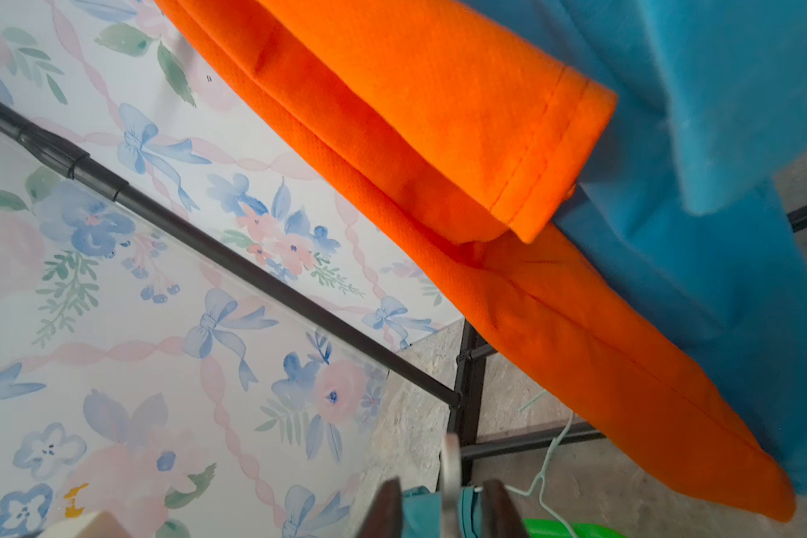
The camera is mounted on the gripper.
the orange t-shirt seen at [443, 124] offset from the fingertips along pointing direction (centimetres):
4.9
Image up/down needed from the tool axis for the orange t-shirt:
up
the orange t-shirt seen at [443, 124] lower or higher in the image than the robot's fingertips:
higher
